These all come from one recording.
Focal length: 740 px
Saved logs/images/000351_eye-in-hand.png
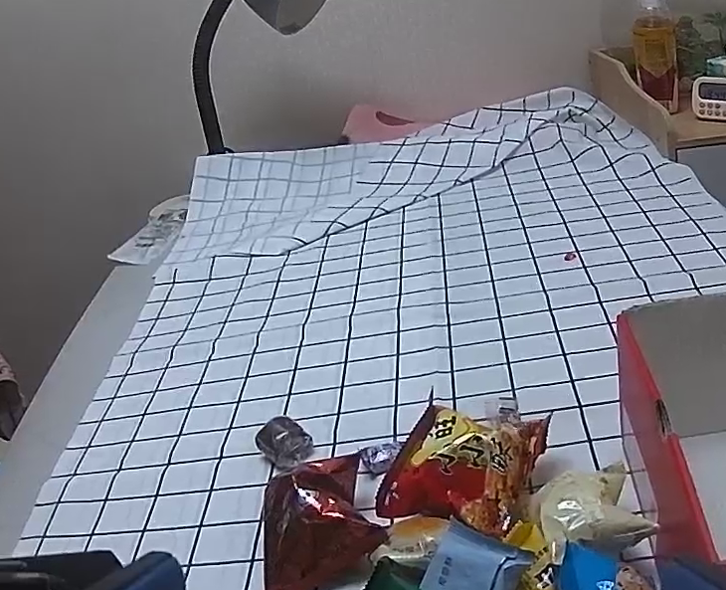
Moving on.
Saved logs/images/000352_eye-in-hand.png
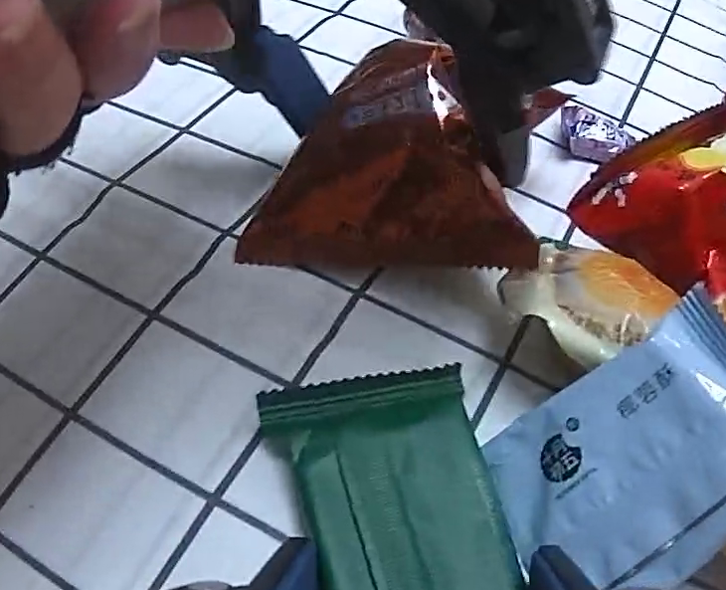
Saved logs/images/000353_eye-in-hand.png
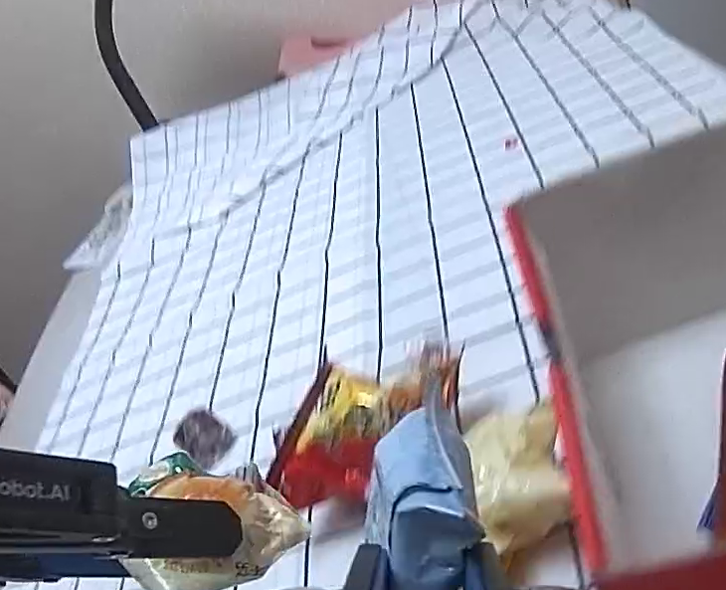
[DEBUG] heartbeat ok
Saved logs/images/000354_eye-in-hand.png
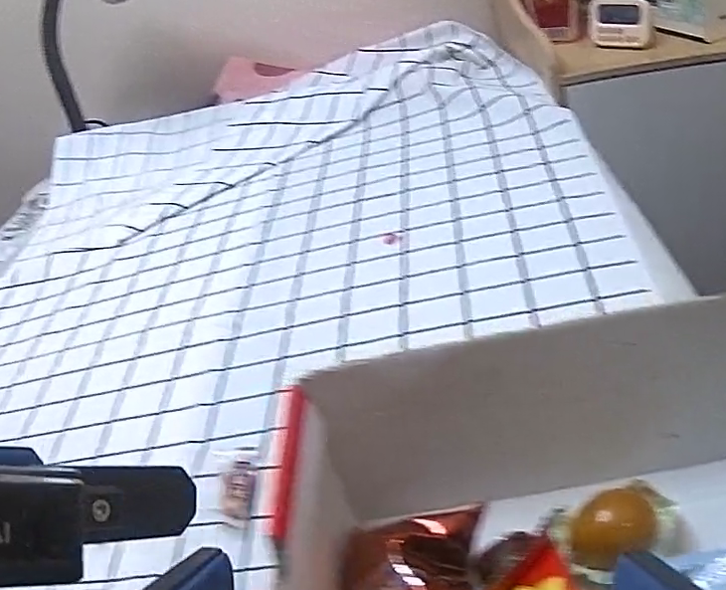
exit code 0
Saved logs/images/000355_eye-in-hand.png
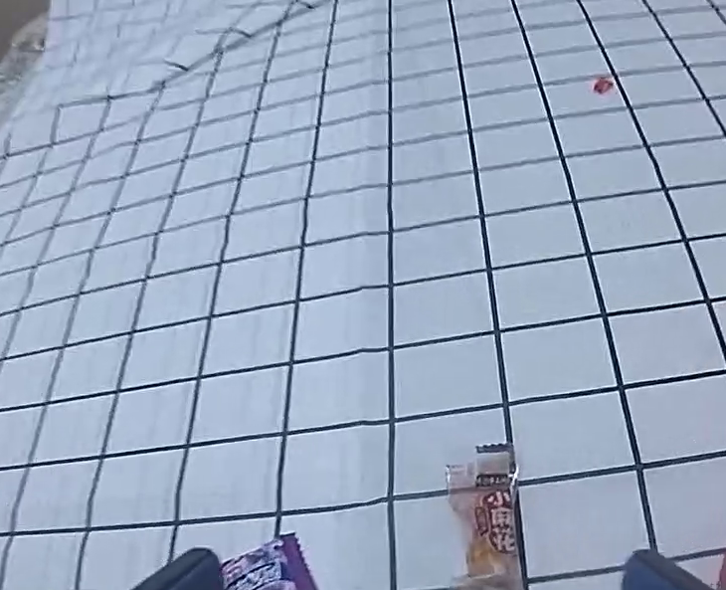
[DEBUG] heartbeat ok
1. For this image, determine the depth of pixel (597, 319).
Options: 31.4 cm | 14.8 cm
31.4 cm
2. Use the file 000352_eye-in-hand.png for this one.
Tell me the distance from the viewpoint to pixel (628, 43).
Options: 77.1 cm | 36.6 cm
36.6 cm
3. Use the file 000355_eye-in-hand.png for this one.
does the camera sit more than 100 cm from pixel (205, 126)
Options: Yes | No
No
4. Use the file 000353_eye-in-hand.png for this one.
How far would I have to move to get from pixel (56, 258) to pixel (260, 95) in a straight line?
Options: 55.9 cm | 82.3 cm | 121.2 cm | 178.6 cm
55.9 cm
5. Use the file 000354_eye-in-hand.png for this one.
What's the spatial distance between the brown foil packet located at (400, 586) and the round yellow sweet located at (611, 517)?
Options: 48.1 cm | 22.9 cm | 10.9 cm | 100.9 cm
10.9 cm
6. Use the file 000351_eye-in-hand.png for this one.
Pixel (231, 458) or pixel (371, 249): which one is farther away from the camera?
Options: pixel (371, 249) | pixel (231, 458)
pixel (371, 249)
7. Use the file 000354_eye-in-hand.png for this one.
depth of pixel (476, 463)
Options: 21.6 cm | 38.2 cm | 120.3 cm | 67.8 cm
38.2 cm
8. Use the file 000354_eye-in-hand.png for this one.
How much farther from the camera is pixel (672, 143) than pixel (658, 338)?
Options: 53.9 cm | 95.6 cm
53.9 cm
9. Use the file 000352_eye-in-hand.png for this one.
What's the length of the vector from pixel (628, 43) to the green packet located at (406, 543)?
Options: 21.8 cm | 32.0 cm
32.0 cm
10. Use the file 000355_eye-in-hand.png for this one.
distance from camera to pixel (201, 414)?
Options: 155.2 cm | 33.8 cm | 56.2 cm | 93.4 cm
33.8 cm
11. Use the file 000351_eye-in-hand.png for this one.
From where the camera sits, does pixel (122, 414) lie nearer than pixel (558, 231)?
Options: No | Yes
Yes
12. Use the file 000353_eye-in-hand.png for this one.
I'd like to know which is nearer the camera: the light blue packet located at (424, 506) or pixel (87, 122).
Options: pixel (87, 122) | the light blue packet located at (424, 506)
the light blue packet located at (424, 506)
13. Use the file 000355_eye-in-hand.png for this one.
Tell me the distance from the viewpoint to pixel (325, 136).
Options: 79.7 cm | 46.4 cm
46.4 cm
